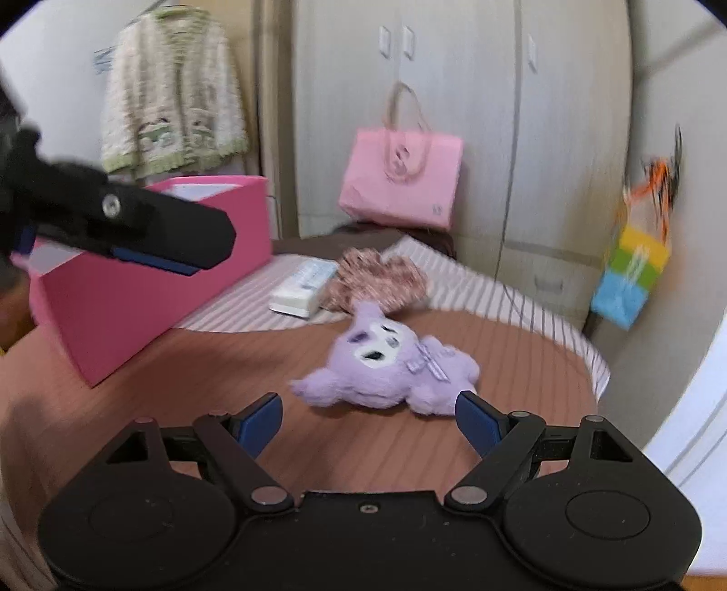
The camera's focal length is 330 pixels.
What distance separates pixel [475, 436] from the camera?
10.9 cm

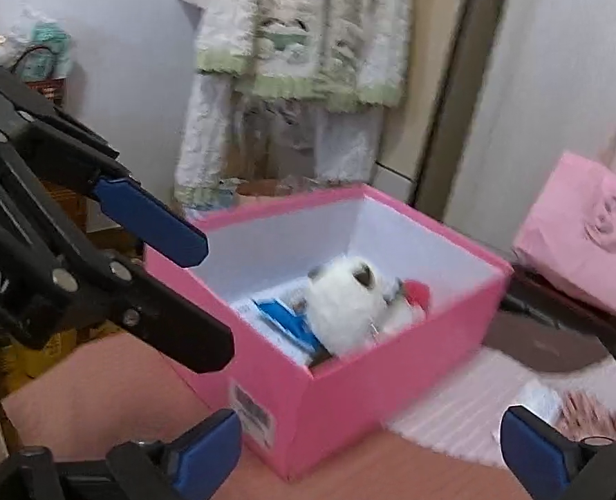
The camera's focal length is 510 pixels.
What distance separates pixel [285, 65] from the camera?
113.9 cm

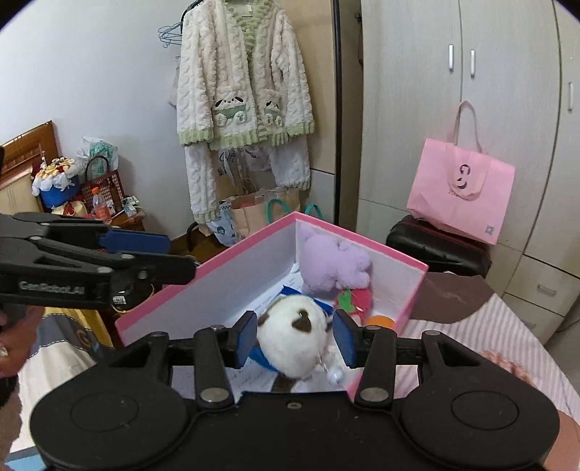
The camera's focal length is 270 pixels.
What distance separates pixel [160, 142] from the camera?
124.7 cm

